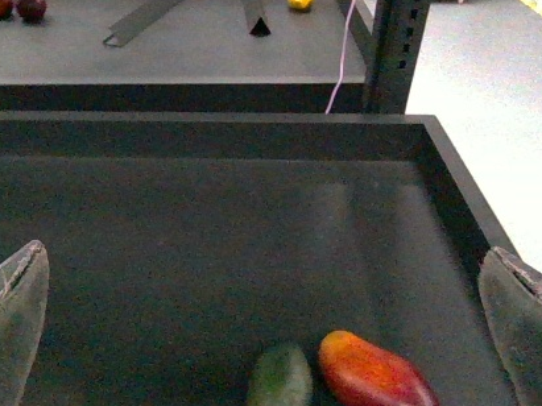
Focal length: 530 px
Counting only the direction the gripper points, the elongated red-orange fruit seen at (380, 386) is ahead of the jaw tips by 8.6 inches.
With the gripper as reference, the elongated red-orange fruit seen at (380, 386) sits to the right.
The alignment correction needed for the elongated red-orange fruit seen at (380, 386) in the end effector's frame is 5.2 inches to the right and 13.6 inches down.
